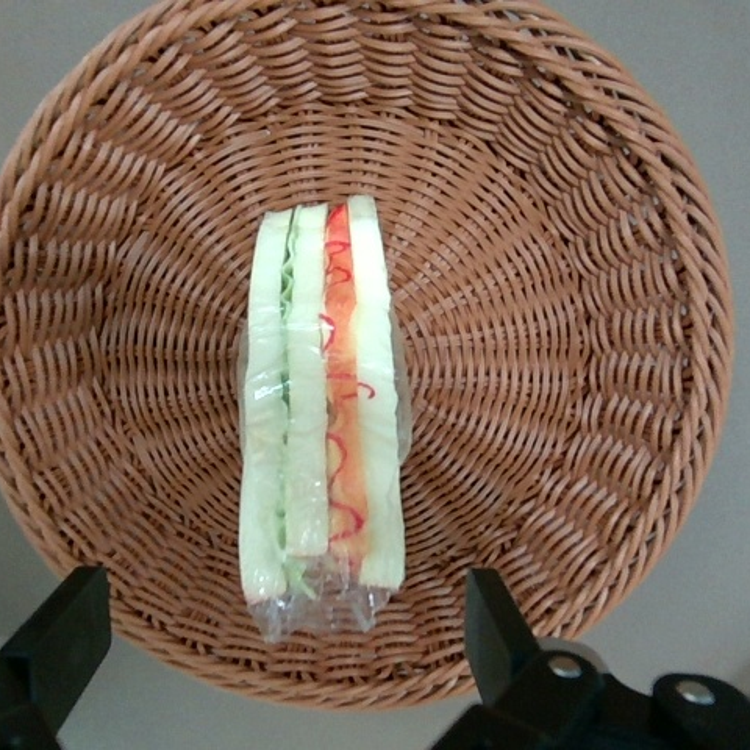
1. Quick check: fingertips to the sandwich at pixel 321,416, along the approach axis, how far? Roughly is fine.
~0.03 m.
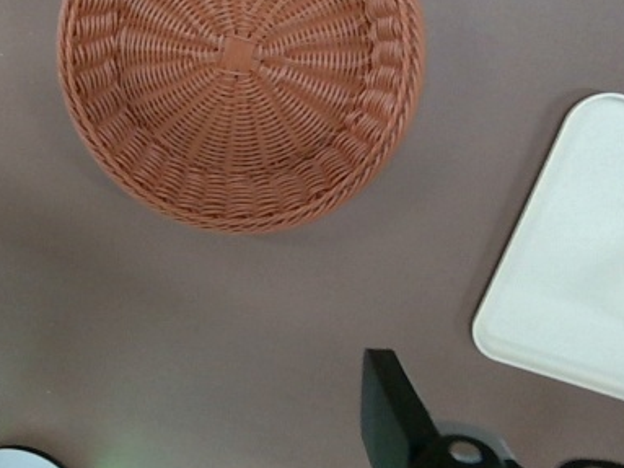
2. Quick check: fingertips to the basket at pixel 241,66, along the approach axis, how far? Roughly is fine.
~0.39 m.
